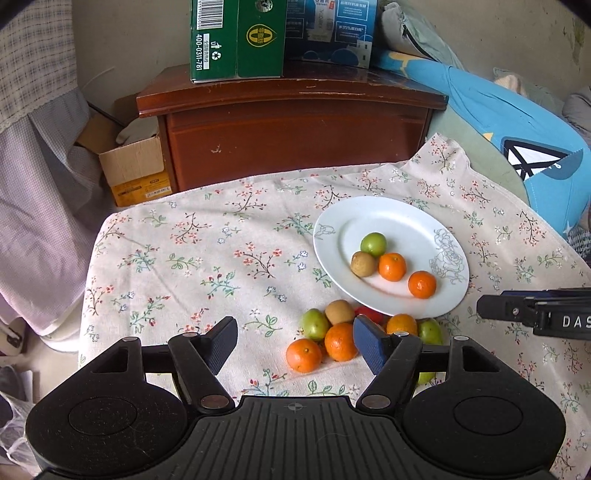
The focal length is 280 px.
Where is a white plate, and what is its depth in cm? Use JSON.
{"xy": [448, 296], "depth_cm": 27.4}
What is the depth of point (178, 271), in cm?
29.2
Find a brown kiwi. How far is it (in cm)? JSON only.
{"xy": [339, 312], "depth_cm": 24.3}
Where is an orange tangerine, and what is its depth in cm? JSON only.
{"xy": [304, 355], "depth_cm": 21.4}
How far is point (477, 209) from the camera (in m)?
0.39
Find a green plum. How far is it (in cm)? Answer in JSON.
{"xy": [314, 324], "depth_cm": 23.8}
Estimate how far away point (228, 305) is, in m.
0.27
